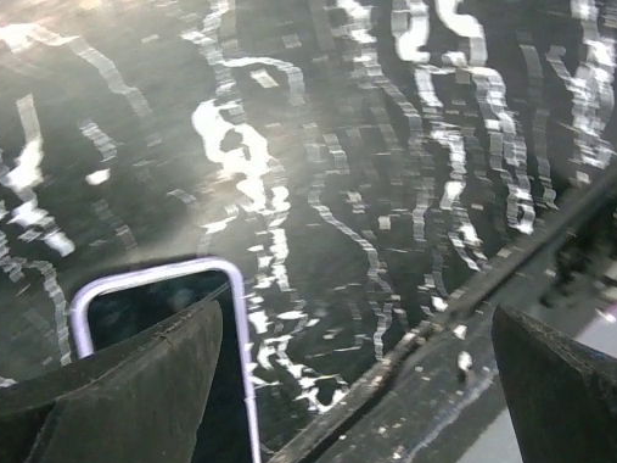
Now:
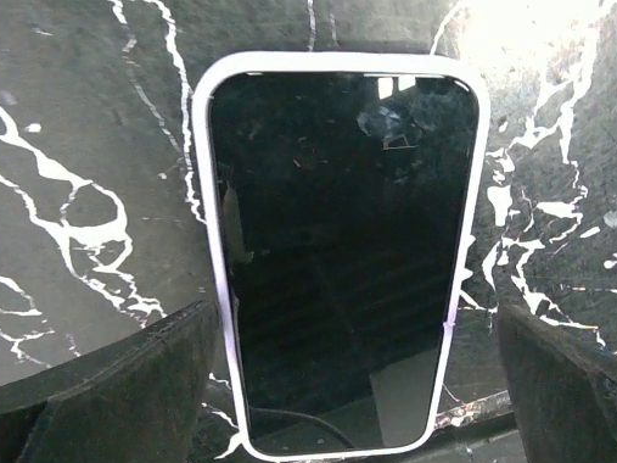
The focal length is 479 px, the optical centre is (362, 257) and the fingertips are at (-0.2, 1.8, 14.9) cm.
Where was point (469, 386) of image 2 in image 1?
[276, 439]
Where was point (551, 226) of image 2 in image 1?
[291, 324]
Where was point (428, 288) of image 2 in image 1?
[231, 380]
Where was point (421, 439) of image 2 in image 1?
out of view
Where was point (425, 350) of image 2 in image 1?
[239, 421]
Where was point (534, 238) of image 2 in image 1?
[284, 334]
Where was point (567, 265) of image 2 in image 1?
[307, 343]
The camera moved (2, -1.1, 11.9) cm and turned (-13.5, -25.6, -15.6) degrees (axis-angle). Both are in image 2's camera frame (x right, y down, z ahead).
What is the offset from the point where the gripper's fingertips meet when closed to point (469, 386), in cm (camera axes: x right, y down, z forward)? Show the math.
In image 1: (276, 439)
Lens distortion: small
Corrected for the turn = (276, 439) rotated by (13.5, 25.6, 15.6) degrees = (462, 319)
Shift in y = 319 − 386 = -67 px
Pixels from centre = 319 − 257 = 62 px
Depth = (focal length × move down − pixels from centre × move ahead) / shift = (479 × (-1.1) − 62 × 11.9) / (-67) = (-526.9 − 737.8) / (-67) = -1264.7 / (-67) = 18.9 cm
Right of the camera = (x − centre x) × depth / focal length = (469 − 362) × 18.9 / 479 = 4.2 cm
Down from the camera = (y − centre y) × depth / focal length = (386 − 257) × 18.9 / 479 = 5.1 cm
From the fingertips = (right, down, depth) − fingertips = (4.2, 5.1, 18.9) − (-0.2, 1.8, 14.9) = (4.4, 3.3, 4.0) cm
If I closed now, would that point be between the fingertips? no
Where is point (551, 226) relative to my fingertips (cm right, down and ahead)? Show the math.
In image 1: (291, 324)
Lens distortion: too large to triangulate
Depth by eye ≈ 15.7 cm
Right of the camera = (x − centre x) × depth / focal length = (551 − 362) × 15.7 / 479 = 6.2 cm
Down from the camera = (y − centre y) × depth / focal length = (226 − 257) × 15.7 / 479 = -1.0 cm
From the fingertips = (right, down, depth) − fingertips = (6.2, -1.0, 15.7) − (-0.2, 1.8, 14.9) = (6.4, -2.8, 0.8) cm
If I closed now, would that point be between the fingertips? no
